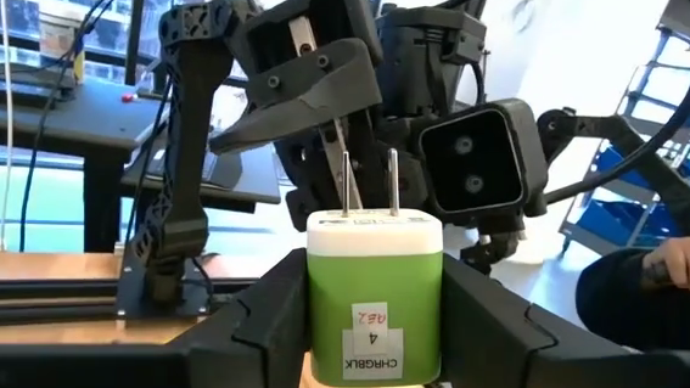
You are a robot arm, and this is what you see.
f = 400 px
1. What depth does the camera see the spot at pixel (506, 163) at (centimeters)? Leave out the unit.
17.9
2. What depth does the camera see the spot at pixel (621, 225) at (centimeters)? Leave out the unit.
339.3
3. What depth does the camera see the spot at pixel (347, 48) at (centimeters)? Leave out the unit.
16.2
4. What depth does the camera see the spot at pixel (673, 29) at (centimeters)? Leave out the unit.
356.1
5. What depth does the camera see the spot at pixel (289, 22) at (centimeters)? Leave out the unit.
18.0
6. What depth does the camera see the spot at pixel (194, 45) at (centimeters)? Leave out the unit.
42.2
